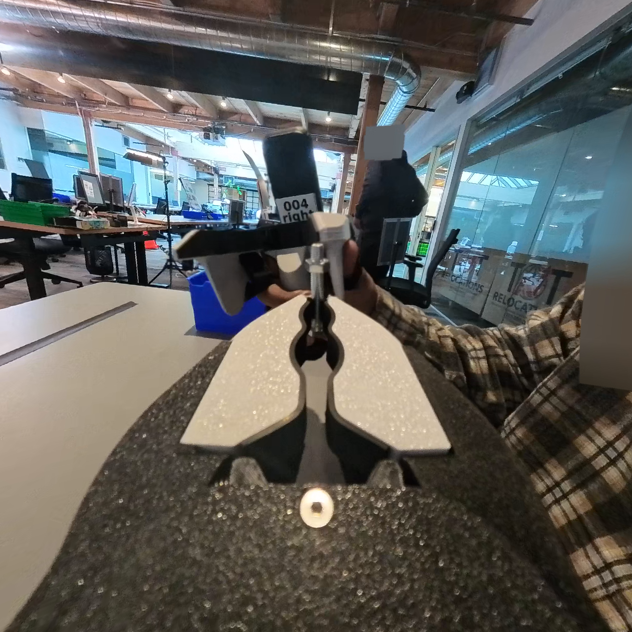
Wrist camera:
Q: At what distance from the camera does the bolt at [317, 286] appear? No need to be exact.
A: 13 cm.
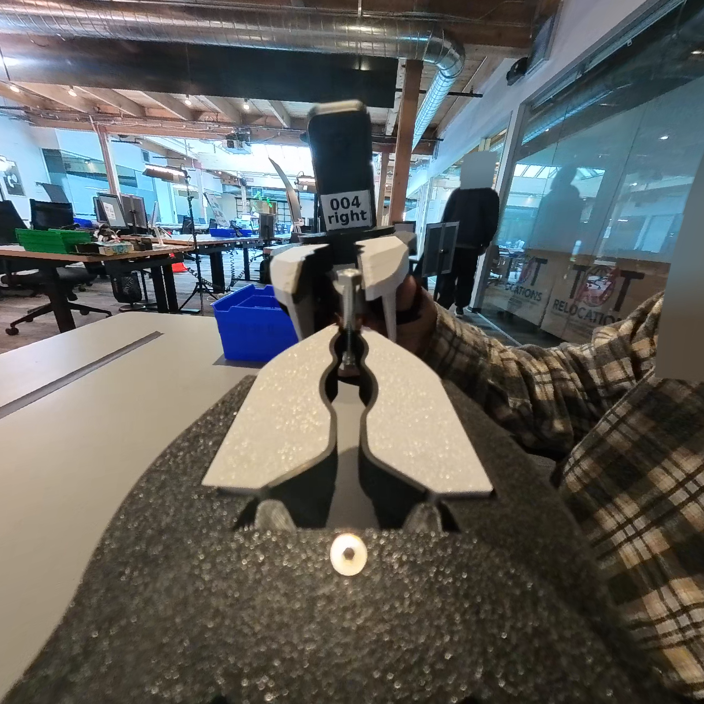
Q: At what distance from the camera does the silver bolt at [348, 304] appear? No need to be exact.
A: 12 cm.
